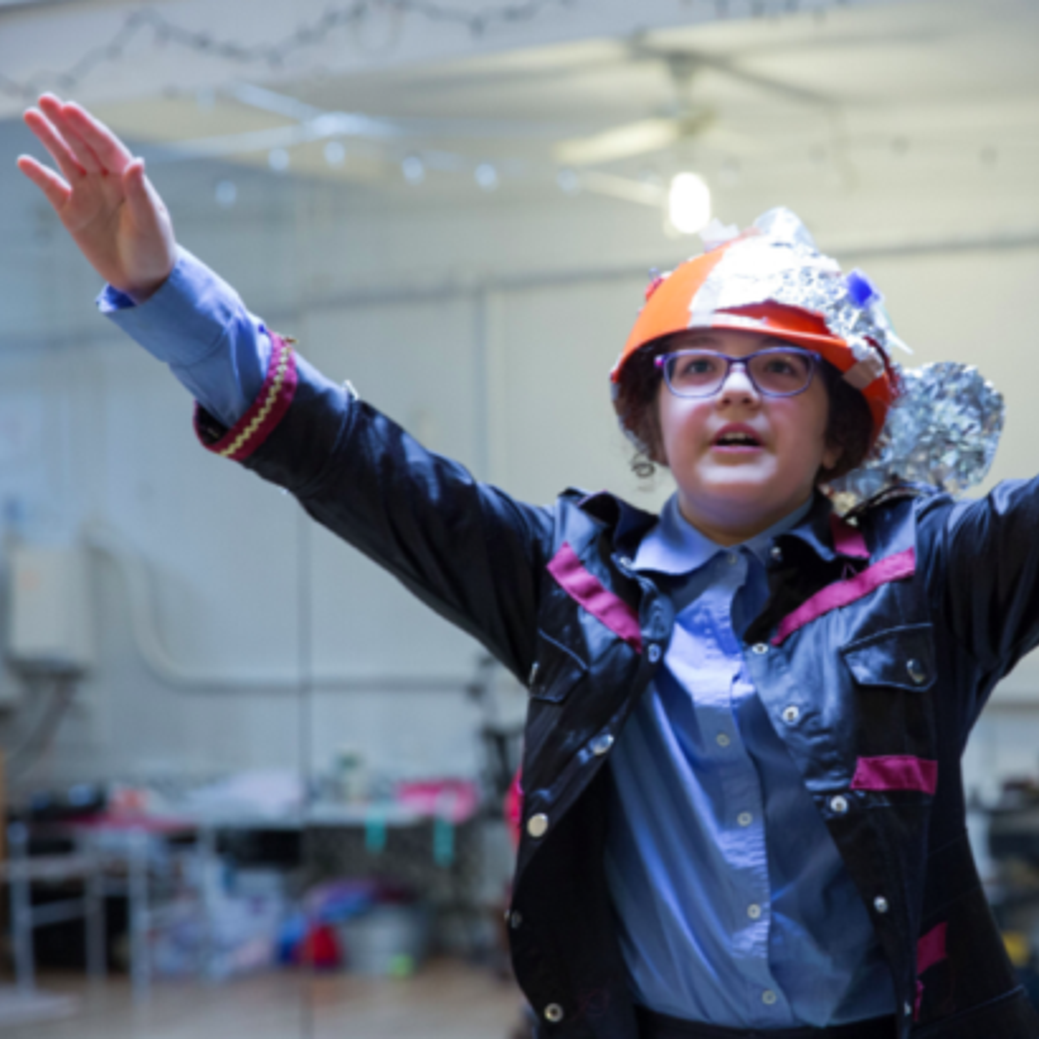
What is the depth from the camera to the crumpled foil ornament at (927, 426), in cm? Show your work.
Edges: (833, 480), (982, 479)
Physical size across the view ≈ 15.3 cm
Size in pixels = √((982 − 833)² + (480 − 479)²) = 149 px
Focal length ≈ 1510 px
Depth = focal length × physical size ÷ size in pixels = 1510 × 15.3 ÷ 149 = 155.1 cm
